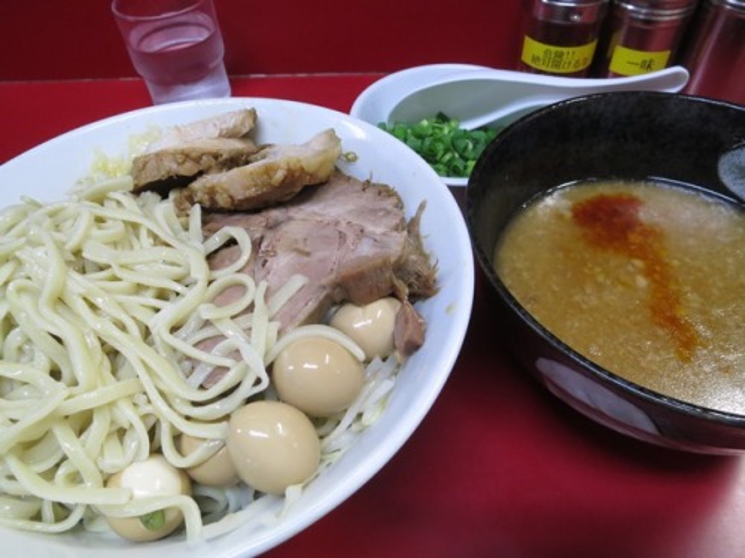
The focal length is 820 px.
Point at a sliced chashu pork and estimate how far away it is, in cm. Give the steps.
Location: (335, 252)
Opposite edges: (204, 228), (434, 267)
Apparent size = sqrt((434 - 204)**2 + (267 - 228)**2) = 233 px
Actual size ~ 8.6 cm
Depth = focal length * actual size / apparent size = 820 * 8.6 / 233 = 30.3 cm
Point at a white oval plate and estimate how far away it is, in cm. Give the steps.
Location: (401, 88)
Opposite edges: (352, 107), (484, 69)
Apparent size = sqrt((484 - 352)**2 + (107 - 69)**2) = 137 px
Actual size ~ 7.2 cm
Depth = focal length * actual size / apparent size = 820 * 7.2 / 137 = 43.1 cm
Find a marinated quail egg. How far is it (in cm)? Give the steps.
Location: (273, 445)
Opposite edges: (234, 412), (309, 478)
Apparent size = sqrt((309 - 234)**2 + (478 - 412)**2) = 100 px
Actual size ~ 3.1 cm
Depth = focal length * actual size / apparent size = 820 * 3.1 / 100 = 25.4 cm
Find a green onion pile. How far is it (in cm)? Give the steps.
Location: (443, 143)
Opposite edges: (379, 127), (480, 154)
Apparent size = sqrt((480 - 379)**2 + (154 - 127)**2) = 105 px
Actual size ~ 5.3 cm
Depth = focal length * actual size / apparent size = 820 * 5.3 / 105 = 41.4 cm
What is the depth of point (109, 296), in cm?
28.9
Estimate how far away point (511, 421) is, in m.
0.327
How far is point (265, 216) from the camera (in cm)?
32.2
